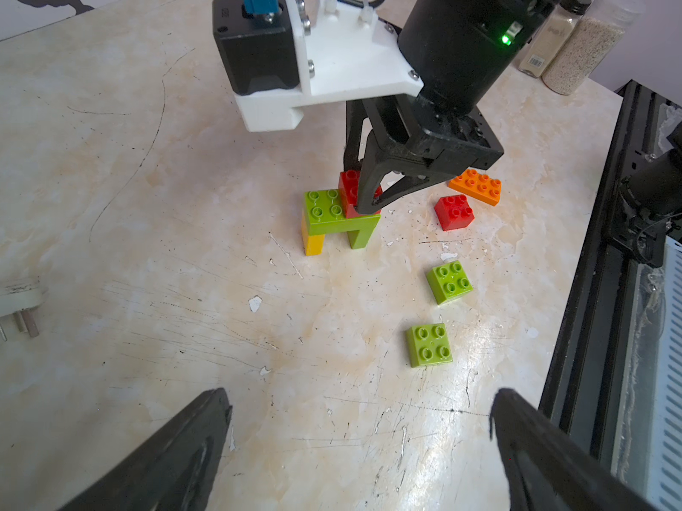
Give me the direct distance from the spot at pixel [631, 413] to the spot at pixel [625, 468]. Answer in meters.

0.047 m.

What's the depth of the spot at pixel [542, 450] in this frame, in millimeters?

70 mm.

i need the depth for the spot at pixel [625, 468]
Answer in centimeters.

23.9 cm.

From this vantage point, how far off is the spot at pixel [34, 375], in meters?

0.225 m.

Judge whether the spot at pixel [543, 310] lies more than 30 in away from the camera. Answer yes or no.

No.

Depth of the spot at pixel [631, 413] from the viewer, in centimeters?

25.8 cm.

